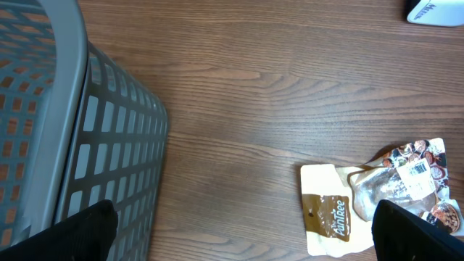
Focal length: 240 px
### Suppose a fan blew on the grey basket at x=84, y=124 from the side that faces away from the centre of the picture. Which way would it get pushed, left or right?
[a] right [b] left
[a]

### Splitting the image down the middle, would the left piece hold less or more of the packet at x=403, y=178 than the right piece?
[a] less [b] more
[a]

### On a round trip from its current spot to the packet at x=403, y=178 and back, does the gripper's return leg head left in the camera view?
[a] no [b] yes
[b]

